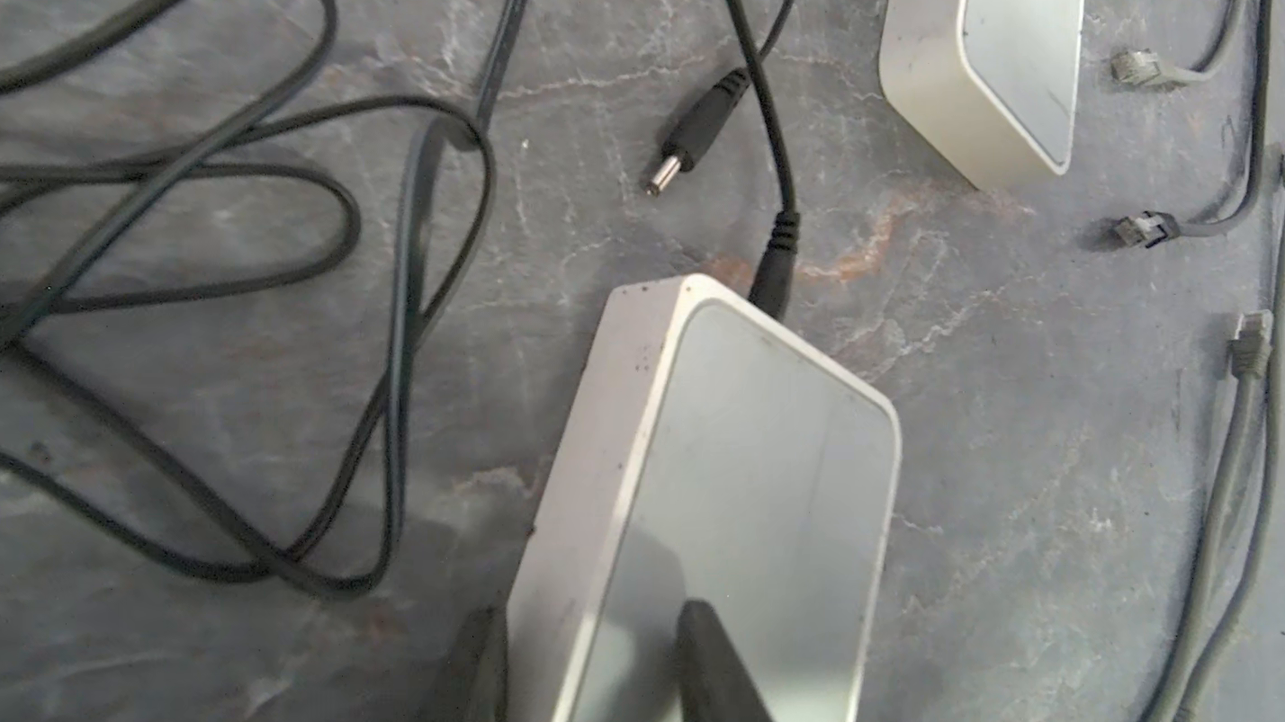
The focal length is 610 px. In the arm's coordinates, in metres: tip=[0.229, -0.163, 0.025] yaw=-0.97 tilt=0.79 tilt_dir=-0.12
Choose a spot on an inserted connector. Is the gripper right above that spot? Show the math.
Inserted connector: at (778, 255)
Where the gripper would land: (571, 651)
Gap right in the picture ≈ 0.058 m
Gap up in the picture ≈ 0.063 m
Picture right, in the arm's axes = (cos(yaw), sin(yaw)) = (cos(-0.97), sin(-0.97)) = (0.565, -0.825)
Picture up, in the arm's axes = (-sin(yaw), cos(yaw)) = (0.825, 0.565)
Move = gap right · picture right + gap up · picture up = 0.058 · (0.565, -0.825) + 0.063 · (0.825, 0.565) = (0.085, -0.012) m
Target = tip + move = (0.229, -0.163) + (0.085, -0.012) = (0.314, -0.175) m
Length of the move = √(0.085² + (-0.012)²) = 0.086 m
Lined up (within 0.02 m)? 0.086 ≥ 0.02, so no
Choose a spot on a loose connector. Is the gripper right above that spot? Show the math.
Loose connector: at (684, 147)
Where the gripper would land: (571, 651)
Gap right in the picture ≈ 0.032 m
Gap up in the picture ≈ 0.082 m
Picture right, in the arm's axes = (cos(yaw), sin(yaw)) = (cos(-0.97), sin(-0.97)) = (0.565, -0.825)
Picture up, in the arm's axes = (-sin(yaw), cos(yaw)) = (0.825, 0.565)
Move = gap right · picture right + gap up · picture up = 0.032 · (0.565, -0.825) + 0.082 · (0.825, 0.565) = (0.086, 0.020) m
Target = tip + move = (0.229, -0.163) + (0.086, 0.020) = (0.315, -0.143) m
Length of the move = √(0.086² + 0.020²) = 0.088 m
Lined up (within 0.02 m)? 0.088 ≥ 0.02, so no
